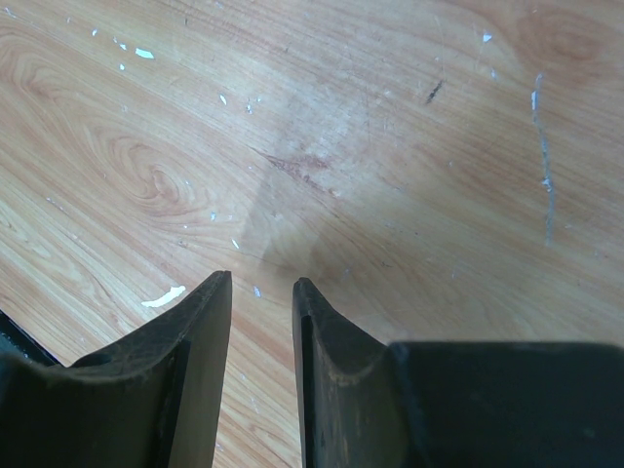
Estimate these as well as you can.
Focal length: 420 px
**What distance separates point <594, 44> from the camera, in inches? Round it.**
4 in

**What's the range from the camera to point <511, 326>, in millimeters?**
130 mm

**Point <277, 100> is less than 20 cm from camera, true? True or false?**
True

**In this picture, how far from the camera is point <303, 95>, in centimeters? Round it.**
13 cm

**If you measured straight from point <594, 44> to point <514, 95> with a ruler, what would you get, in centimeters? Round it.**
2 cm

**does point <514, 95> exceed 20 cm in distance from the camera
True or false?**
False

